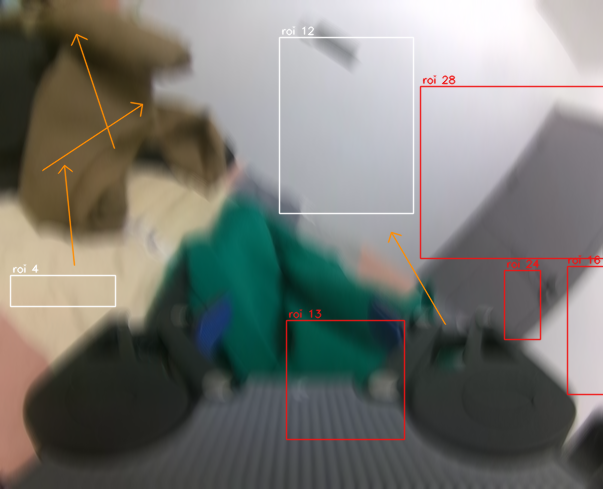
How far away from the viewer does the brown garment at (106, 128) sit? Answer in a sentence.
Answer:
Judging by eye, the brown garment at (106, 128) is 26.7 cm from the camera.
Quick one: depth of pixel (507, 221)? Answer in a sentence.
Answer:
Pixel (507, 221) sits 143.5 cm from the camera.
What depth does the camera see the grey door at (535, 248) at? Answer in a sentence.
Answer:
The grey door at (535, 248) lies at roughly 115.1 cm from the camera.
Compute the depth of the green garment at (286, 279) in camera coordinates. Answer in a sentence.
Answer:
Seen from the camera, the green garment at (286, 279) lies at a depth of 36.6 cm.
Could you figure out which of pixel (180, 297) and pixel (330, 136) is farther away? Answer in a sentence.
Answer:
Of the two, pixel (180, 297) and pixel (330, 136), the farther is pixel (330, 136).
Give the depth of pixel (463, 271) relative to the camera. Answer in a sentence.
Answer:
The camera sees pixel (463, 271) at a depth of 158.9 cm.
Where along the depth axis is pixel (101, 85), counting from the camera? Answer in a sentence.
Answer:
The camera sees pixel (101, 85) at a depth of 25.0 cm.
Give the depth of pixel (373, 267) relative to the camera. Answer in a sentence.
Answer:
From where the picture was taken, pixel (373, 267) is about 67.1 cm away.
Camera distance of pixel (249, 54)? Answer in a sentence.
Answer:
Along the camera's viewing axis, pixel (249, 54) is 127.0 cm out.
